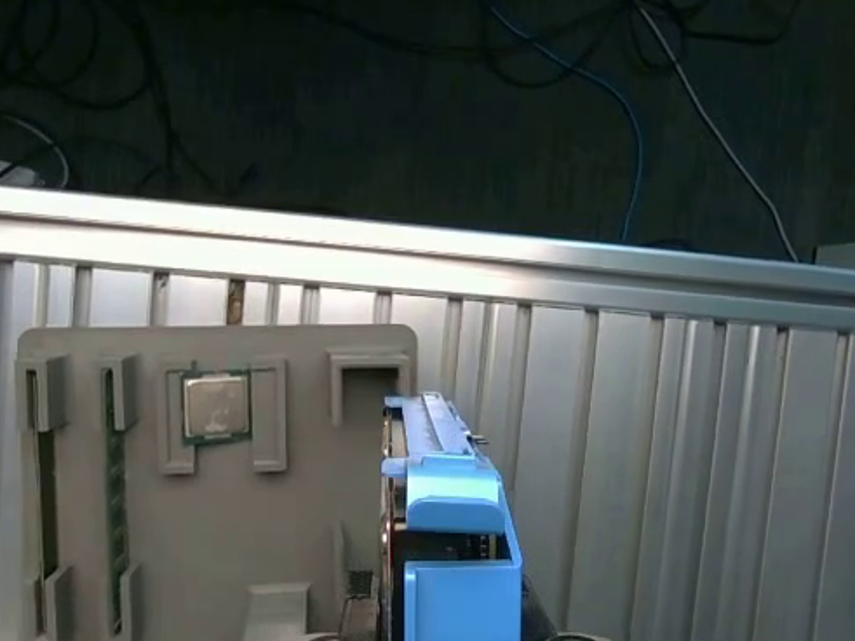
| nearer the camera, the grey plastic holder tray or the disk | disk |
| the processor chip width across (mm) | 32 |
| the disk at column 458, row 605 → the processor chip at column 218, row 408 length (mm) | 261 |
